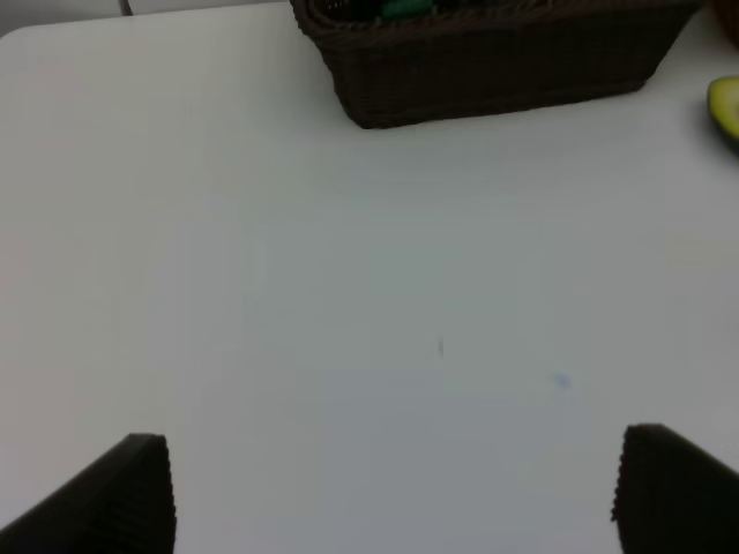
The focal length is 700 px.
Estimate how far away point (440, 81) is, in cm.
49.8
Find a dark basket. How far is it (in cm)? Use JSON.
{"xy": [485, 69], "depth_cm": 49.5}
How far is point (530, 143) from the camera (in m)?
0.521
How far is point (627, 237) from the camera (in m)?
0.470
